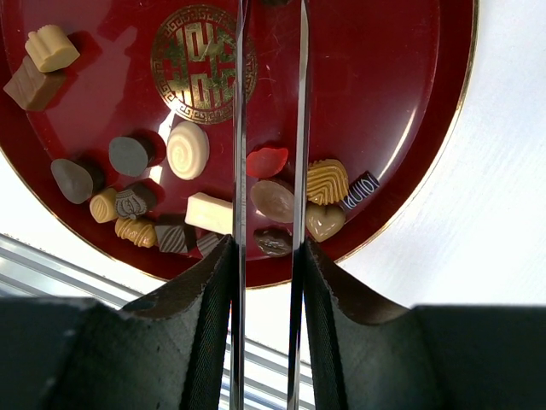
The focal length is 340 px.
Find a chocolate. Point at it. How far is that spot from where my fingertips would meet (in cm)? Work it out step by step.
Where the fingertips would meet: pixel (268, 245), depth: about 14.9 cm
Chocolate: pixel (78, 179), depth: about 23.1 cm
Ahead = object depth - fingertip depth = 23.1 - 14.9 = 8.2 cm
Right of the fingertips: about -13.3 cm
Down from the fingertips: about -3.5 cm
Distance = sqrt(ahead^2 + right^2 + down^2) = sqrt(8.2^2 + (-13.3)^2 + (-3.5)^2) = 16.0 cm
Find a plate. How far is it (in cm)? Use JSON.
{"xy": [389, 60], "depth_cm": 19.2}
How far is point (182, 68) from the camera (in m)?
0.211
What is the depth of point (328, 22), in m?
0.190
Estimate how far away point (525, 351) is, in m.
0.032
